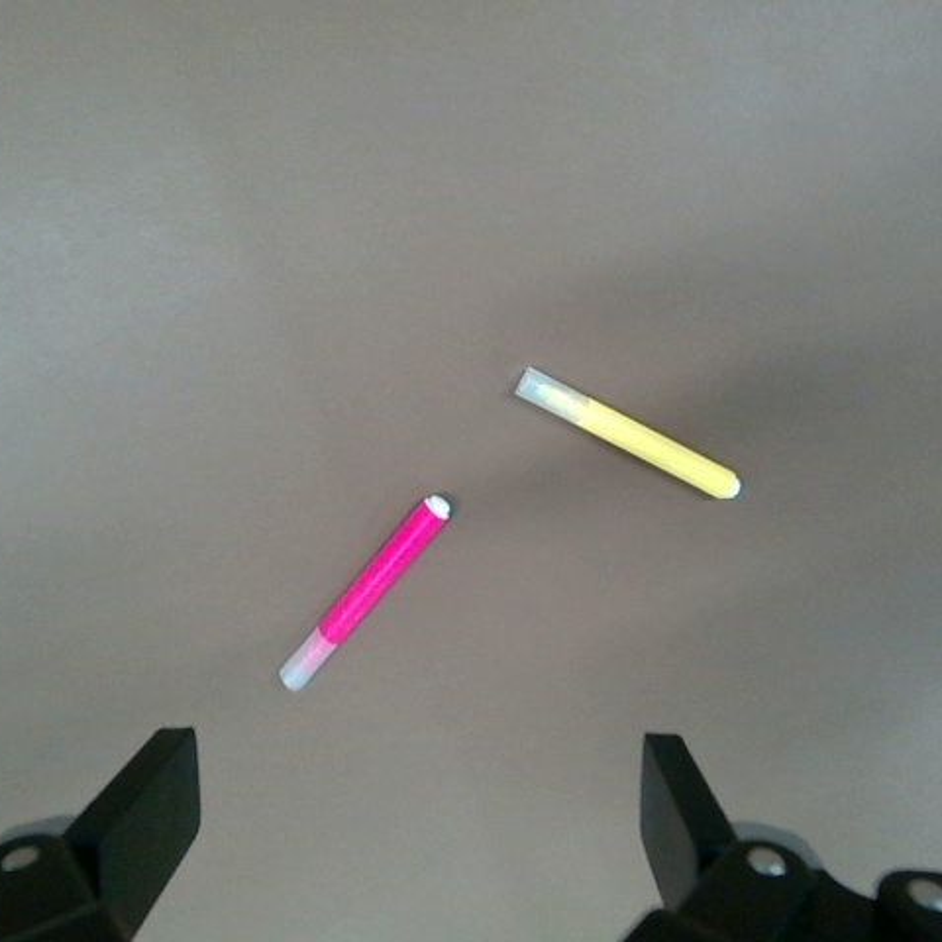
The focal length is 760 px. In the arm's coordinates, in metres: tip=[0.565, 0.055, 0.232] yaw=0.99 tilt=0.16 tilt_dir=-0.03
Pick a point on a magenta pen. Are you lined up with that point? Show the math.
Magenta pen: at (422, 524)
Spot straight below the gripper: (412, 474)
Error right in the picture ~ 0.004 m
Error up in the picture ~ -0.025 m
Picture right, in the arm's axes = (cos(yaw), sin(yaw)) = (cos(0.99), sin(0.99)) = (0.549, 0.836)
Picture up, in the arm's axes = (-sin(yaw), cos(yaw)) = (-0.836, 0.549)
Move = error right * picture right + error up * picture up = 0.004 * (0.549, 0.836) + (-0.025) * (-0.836, 0.549) = (0.023, -0.010) m
Goal = tip + move = (0.565, 0.055) + (0.023, -0.010) = (0.588, 0.045) m
Distance to move = sqrt(0.023**2 + (-0.010)**2) = 0.025 m
Lined up (within 0.02 m)? 0.025 >= 0.02, so no
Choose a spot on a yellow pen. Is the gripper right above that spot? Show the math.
Yellow pen: at (548, 393)
Spot straight below the gripper: (412, 474)
Error right in the picture ~ 0.069 m
Error up in the picture ~ 0.042 m
Picture right, in the arm's axes = (cos(yaw), sin(yaw)) = (cos(0.99), sin(0.99)) = (0.549, 0.836)
Picture up, in the arm's axes = (-sin(yaw), cos(yaw)) = (-0.836, 0.549)
Move = error right * picture right + error up * picture up = 0.069 * (0.549, 0.836) + 0.042 * (-0.836, 0.549) = (0.003, 0.081) m
Goal = tip + move = (0.565, 0.055) + (0.003, 0.081) = (0.568, 0.136) m
Distance to move = sqrt(0.003**2 + 0.081**2) = 0.081 m
Lined up (within 0.02 m)? 0.081 >= 0.02, so no
